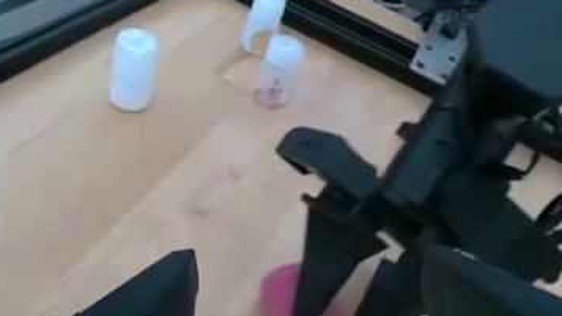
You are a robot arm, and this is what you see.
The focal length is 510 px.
- the spot at x=232, y=246 ↔ the spot at x=240, y=8 distance (cm): 35
- camera-to-spot at x=439, y=113 distance (cm): 30
- the spot at x=504, y=77 z-depth (cm): 23
- true distance the spot at x=175, y=244 to the spot at x=49, y=228 (cm): 8
- nearer the camera, the spot at x=109, y=194 or the spot at x=240, y=8: spot at x=109, y=194
- depth reading for the spot at x=175, y=244 (cm): 34
